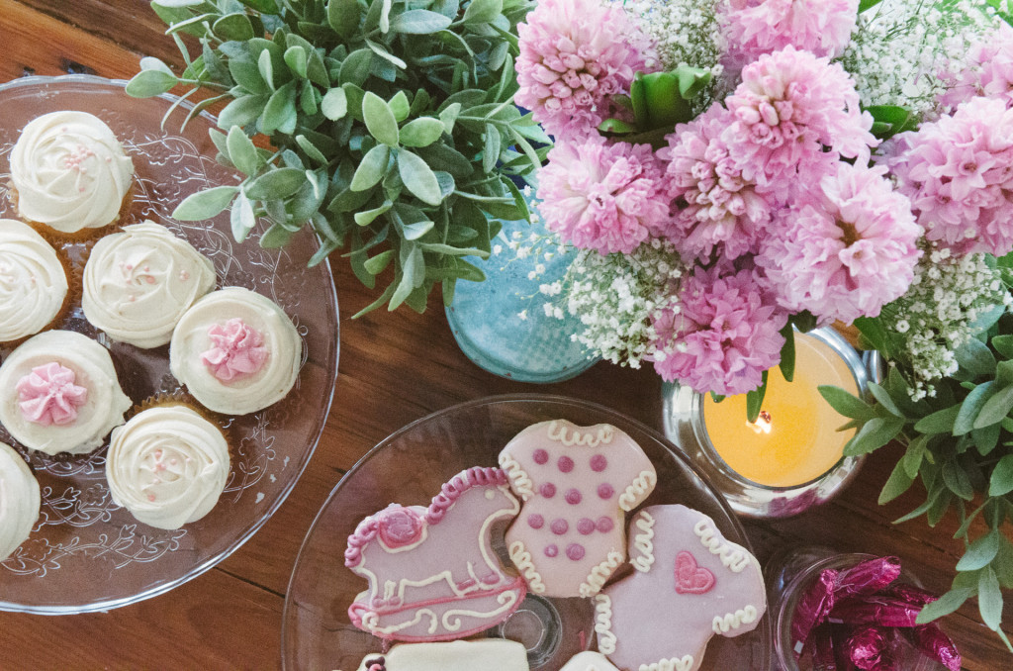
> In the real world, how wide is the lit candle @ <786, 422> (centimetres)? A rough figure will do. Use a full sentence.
To fit around the lit candle @ <786, 422>, the fingers should spread 8 cm.
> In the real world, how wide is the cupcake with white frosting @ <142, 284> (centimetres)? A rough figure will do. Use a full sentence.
To fit around the cupcake with white frosting @ <142, 284>, the fingers should spread 6 cm.
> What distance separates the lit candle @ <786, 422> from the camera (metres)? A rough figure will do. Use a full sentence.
The lit candle @ <786, 422> is at a depth of 0.50 m.
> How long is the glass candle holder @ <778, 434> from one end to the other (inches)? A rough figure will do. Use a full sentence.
Measured end to end, the glass candle holder @ <778, 434> is approximately 4 in.
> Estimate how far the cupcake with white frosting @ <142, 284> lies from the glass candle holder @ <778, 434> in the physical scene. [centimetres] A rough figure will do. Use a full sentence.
The distance separating the glass candle holder @ <778, 434> and the cupcake with white frosting @ <142, 284> is roughly 33 cm.
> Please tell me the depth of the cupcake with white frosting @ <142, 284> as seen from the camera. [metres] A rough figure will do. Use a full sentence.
The cupcake with white frosting @ <142, 284> has a depth from the camera of 0.49 m.
